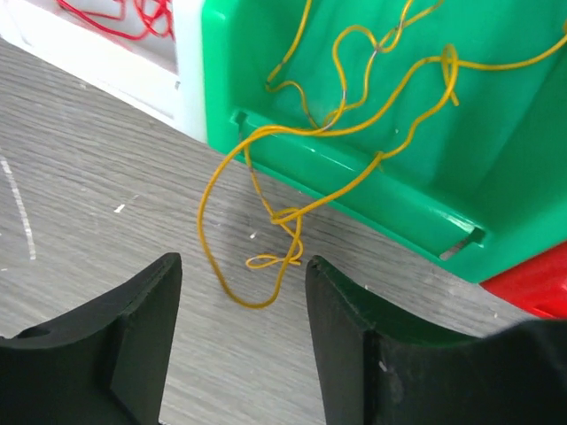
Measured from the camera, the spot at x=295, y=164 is 148 mm away.
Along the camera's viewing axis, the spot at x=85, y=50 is 159 mm out.
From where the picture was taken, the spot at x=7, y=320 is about 235 mm away.
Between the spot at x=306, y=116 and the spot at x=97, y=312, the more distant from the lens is the spot at x=306, y=116.
